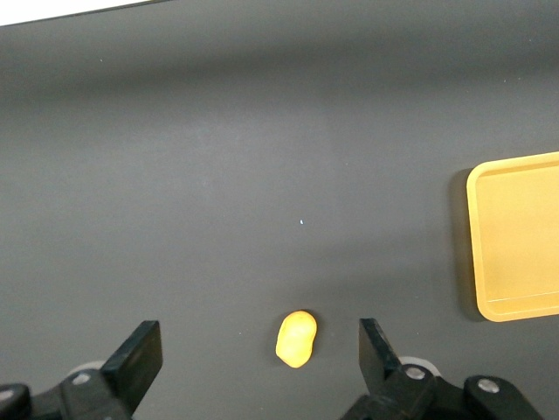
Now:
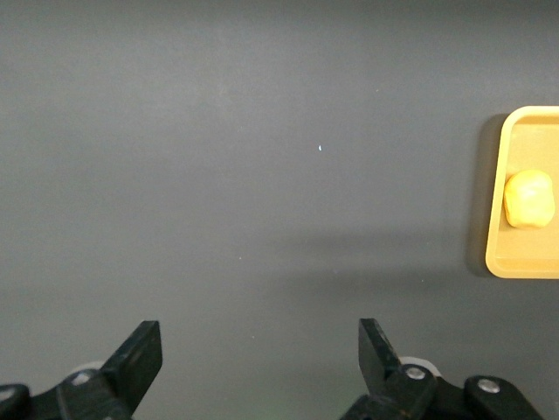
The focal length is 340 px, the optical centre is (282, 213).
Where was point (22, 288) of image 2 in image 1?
[35, 389]
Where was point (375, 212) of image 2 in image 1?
[363, 273]
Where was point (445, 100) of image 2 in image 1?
[410, 163]
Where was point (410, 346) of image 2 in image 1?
hidden
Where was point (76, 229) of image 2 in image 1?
[84, 325]
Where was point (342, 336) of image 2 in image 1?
[351, 397]
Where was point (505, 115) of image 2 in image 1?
[469, 170]
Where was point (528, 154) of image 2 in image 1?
[497, 201]
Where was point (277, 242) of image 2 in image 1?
[274, 314]
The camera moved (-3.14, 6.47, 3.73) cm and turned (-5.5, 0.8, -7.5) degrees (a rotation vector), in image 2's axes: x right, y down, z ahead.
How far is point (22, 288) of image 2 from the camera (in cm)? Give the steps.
Same point in image 1: (35, 389)
Lens distortion: small
With the camera's turn undone = (35, 389) rotated by (5.5, -0.8, 7.5) degrees = (19, 319)
Shift in y = 319 - 288 = 31 px
Pixels from centre = 319 - 213 = 106 px
Depth = (focal length * move down - pixels from centre * move ahead) / shift = (340 * 6.47 - 106 * 3.73) / 31 = (2199.8 - 395.38) / 31 = 1804.42 / 31 = 58.2 cm
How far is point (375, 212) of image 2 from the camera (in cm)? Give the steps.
Same point in image 1: (363, 273)
Lens distortion: small
With the camera's turn undone = (363, 273) rotated by (5.5, -0.8, 7.5) degrees = (351, 249)
Shift in y = 249 - 212 = 37 px
Pixels from centre = 249 - 213 = 36 px
Depth = (focal length * move down - pixels from centre * move ahead) / shift = (340 * 6.47 - 36 * 3.73) / 37 = (2199.8 - 134.28) / 37 = 2065.52 / 37 = 55.8 cm
